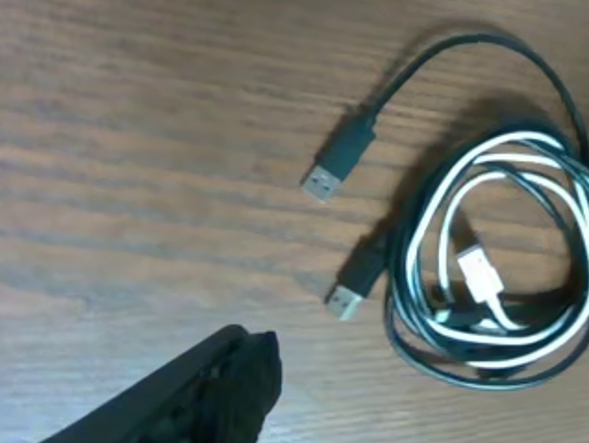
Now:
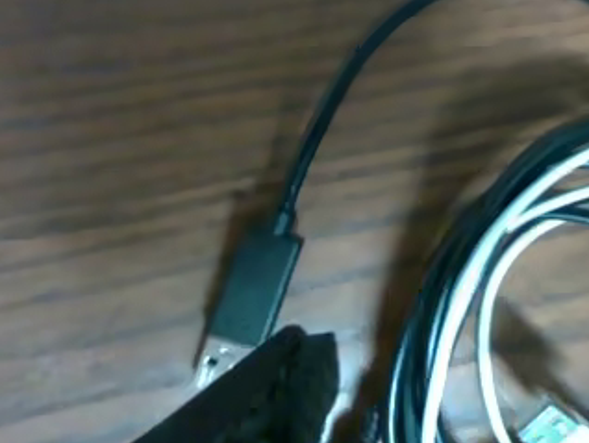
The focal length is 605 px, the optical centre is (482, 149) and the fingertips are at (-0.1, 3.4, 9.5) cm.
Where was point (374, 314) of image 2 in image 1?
[394, 190]
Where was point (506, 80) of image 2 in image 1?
[491, 95]
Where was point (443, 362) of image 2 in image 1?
[426, 220]
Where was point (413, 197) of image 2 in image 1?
[431, 138]
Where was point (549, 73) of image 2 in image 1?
[513, 99]
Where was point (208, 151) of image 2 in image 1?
[339, 80]
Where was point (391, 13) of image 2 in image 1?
[443, 44]
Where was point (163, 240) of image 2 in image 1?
[306, 114]
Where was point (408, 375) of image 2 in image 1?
[408, 219]
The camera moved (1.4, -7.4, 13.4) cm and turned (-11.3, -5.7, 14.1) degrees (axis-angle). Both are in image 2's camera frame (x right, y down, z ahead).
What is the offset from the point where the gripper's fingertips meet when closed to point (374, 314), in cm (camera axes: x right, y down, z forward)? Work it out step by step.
In image 1: (394, 190)
Lens distortion: small
Without the rotation = (394, 190) rotated by (11.3, 5.7, -14.1) degrees = (452, 84)
Shift in y = 84 − 314 = -230 px
Pixels from centre = 84 − 149 = -65 px
Depth = (focal length × move down − pixels from centre × move ahead) ÷ shift = (605 × (-7.4) − (-65) × 13.4) ÷ (-230) = (-4477 − (-871)) ÷ (-230) = -3606 ÷ (-230) = 15.7 cm
Right of the camera = (x − centre x) × depth ÷ focal length = (374 − 482) × 15.7 ÷ 605 = -2.8 cm
Down from the camera = (y − centre y) × depth ÷ focal length = (314 − 149) × 15.7 ÷ 605 = 4.3 cm
From the fingertips = (right, down, depth) − fingertips = (-2.8, 4.3, 15.7) − (-0.1, 3.4, 9.5) = (-2.7, 0.9, 6.2) cm
Would the fingertips close on that exact spot? no
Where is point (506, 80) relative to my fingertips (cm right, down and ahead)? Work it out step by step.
In image 1: (491, 95)
Lens distortion: small
Without the rotation = (491, 95) rotated by (11.3, 5.7, -14.1) degrees = (523, -37)
Shift in y = -37 − 80 = -117 px
Pixels from centre = -37 − 149 = -186 px
Depth = (focal length × move down − pixels from centre × move ahead) ÷ shift = (605 × (-7.4) − (-186) × 13.4) ÷ (-117) = (-4477 − (-2492.4)) ÷ (-117) = -1984.6 ÷ (-117) = 17.0 cm
Right of the camera = (x − centre x) × depth ÷ focal length = (506 − 482) × 17.0 ÷ 605 = 0.7 cm
Down from the camera = (y − centre y) × depth ÷ focal length = (80 − 149) × 17.0 ÷ 605 = -1.9 cm
From the fingertips = (right, down, depth) − fingertips = (0.7, -1.9, 17.0) − (-0.1, 3.4, 9.5) = (0.8, -5.3, 7.5) cm
Would the fingertips close on that exact spot? no
